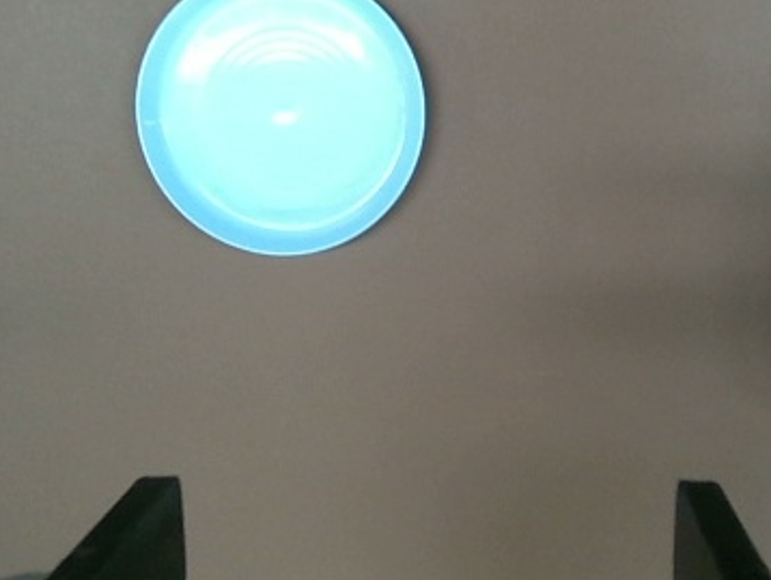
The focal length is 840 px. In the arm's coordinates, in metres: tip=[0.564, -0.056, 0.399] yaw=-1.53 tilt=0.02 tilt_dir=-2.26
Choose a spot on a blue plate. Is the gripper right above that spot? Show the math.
Blue plate: pixel (283, 108)
Where the gripper would land: (457, 243)
Offset right in the picture ≈ -0.111 m
Offset up in the picture ≈ 0.093 m
Picture right, in the arm's axes = (cos(yaw), sin(yaw)) = (cos(-1.53), sin(-1.53)) = (0.041, -0.999)
Picture up, in the arm's axes = (-sin(yaw), cos(yaw)) = (0.999, 0.041)
Move = offset right × picture right + offset up × picture up = -0.111 × (0.041, -0.999) + 0.093 × (0.999, 0.041) = (0.088, 0.115) m
Target = tip + move = (0.564, -0.056) + (0.088, 0.115) = (0.652, 0.059) m
Distance to move = √(0.088² + 0.115²) = 0.145 m
Lined up (within 0.02 m)? 0.145 ≥ 0.02, so no
